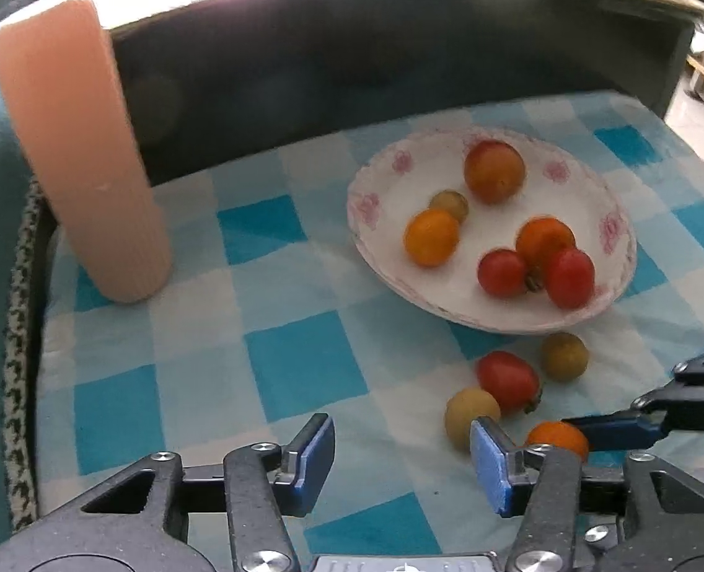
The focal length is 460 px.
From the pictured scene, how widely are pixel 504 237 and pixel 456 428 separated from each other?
14.0 cm

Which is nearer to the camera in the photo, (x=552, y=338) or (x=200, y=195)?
(x=552, y=338)

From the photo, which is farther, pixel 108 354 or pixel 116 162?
pixel 108 354

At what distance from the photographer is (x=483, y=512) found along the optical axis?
0.190 m

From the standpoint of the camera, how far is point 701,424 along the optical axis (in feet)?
0.477

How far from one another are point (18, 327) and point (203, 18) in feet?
0.726

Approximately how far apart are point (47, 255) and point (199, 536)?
0.242 meters

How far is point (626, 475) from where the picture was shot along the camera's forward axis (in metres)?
0.081

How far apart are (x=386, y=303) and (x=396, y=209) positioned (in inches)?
2.72

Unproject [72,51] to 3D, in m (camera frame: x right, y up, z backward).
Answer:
(-0.126, 0.104, -0.158)

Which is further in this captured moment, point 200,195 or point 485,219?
point 200,195

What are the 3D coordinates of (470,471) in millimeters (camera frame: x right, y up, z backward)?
(55, -88, -203)

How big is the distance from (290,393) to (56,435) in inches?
5.62

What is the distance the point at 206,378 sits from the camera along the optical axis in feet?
0.791

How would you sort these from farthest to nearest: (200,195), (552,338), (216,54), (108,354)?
(200,195) → (216,54) → (108,354) → (552,338)

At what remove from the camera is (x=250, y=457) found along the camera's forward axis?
0.103m

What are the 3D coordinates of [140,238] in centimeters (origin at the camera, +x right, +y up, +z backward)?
(-12.4, 2.9, -25.1)

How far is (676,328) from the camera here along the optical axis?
0.243 meters

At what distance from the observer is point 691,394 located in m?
0.148

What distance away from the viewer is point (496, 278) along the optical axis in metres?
0.244

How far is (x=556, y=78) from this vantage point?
1.247 feet

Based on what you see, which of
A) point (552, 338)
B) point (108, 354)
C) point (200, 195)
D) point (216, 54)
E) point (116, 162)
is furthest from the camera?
point (200, 195)

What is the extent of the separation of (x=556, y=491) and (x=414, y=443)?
0.474 feet
